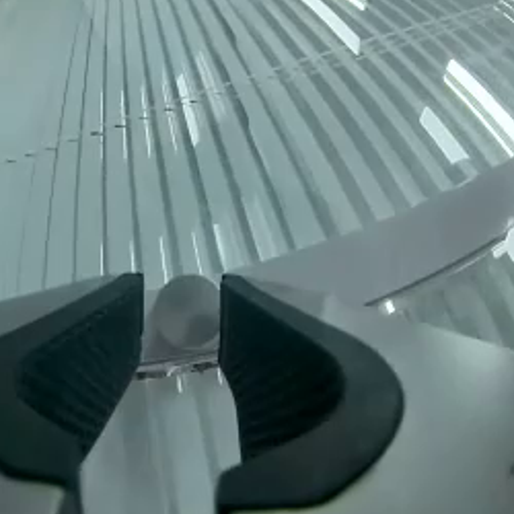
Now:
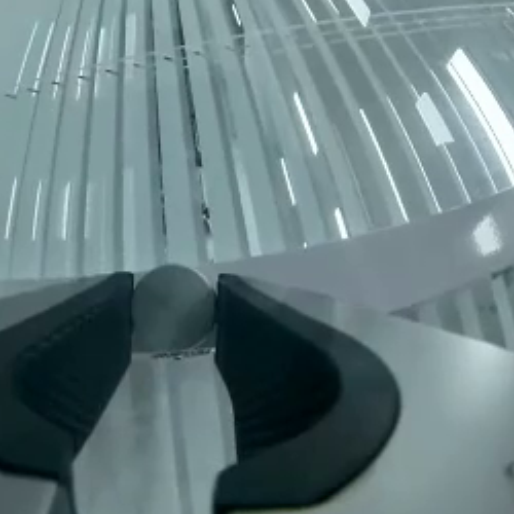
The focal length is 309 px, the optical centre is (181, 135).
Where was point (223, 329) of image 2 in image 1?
on the gripper
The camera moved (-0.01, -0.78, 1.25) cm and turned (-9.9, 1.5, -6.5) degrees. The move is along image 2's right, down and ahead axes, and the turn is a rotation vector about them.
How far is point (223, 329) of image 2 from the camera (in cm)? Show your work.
Same point in image 1: it moves with the camera, so can't triangulate
Estimated depth: about 9.4 cm
